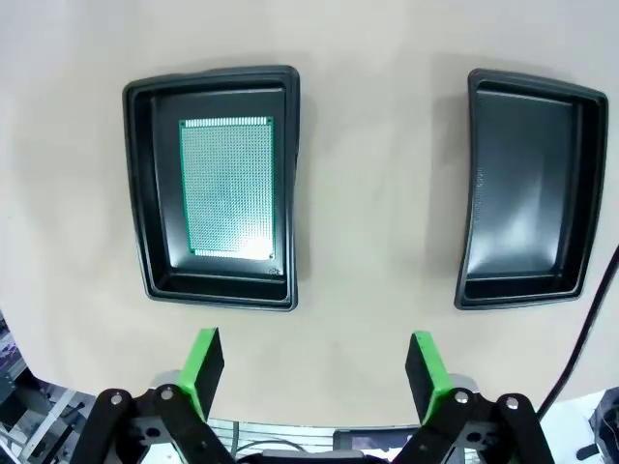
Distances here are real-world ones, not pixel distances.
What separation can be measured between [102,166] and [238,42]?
17.1 cm

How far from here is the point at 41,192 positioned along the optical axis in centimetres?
29.8

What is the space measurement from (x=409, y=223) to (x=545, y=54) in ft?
0.642

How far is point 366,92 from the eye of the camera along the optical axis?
0.798 ft

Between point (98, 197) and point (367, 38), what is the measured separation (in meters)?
0.282

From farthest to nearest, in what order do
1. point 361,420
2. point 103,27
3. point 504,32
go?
point 361,420 → point 103,27 → point 504,32

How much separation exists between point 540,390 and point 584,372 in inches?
2.85

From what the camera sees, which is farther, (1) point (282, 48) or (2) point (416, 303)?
(2) point (416, 303)

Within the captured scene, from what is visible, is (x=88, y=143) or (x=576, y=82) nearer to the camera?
(x=576, y=82)

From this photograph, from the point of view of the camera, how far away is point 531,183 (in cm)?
25.2

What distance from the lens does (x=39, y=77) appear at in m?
0.251

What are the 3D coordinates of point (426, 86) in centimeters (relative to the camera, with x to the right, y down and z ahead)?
(9.0, -11.9, 23.6)

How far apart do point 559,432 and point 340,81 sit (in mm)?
678

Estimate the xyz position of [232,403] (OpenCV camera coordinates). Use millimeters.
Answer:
(-91, 194, 376)

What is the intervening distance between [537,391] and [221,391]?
15.31 inches

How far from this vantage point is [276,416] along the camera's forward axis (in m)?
0.376

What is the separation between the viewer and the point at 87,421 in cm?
7.6

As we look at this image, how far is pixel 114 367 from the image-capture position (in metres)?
0.379

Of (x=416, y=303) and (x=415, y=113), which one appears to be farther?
(x=416, y=303)

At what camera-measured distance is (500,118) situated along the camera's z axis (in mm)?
236

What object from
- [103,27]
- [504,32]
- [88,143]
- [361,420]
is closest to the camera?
[504,32]

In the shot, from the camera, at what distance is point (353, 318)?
31.6 cm

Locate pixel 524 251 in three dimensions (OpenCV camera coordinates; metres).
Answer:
(0.198, 0.010, 0.275)
